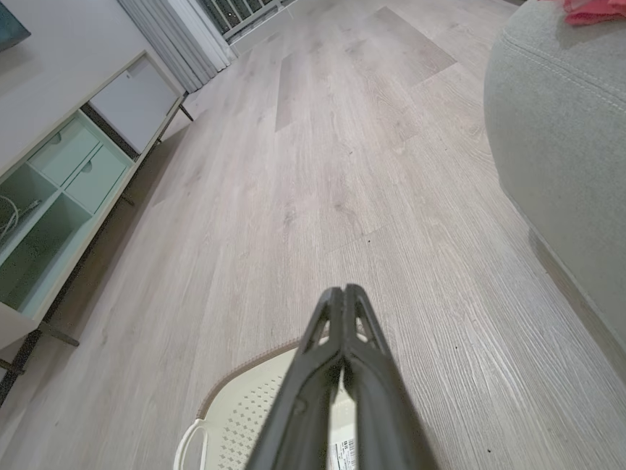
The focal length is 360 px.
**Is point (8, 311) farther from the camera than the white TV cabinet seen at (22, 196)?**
No.

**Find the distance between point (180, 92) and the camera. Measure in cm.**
Its depth is about 268.1 cm.

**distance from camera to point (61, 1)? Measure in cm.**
Its depth is about 256.2 cm.

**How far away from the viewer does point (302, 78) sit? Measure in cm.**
Point (302, 78) sits about 204.0 cm away.

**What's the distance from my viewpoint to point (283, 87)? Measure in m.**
About 2.109 m.

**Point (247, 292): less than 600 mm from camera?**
No.

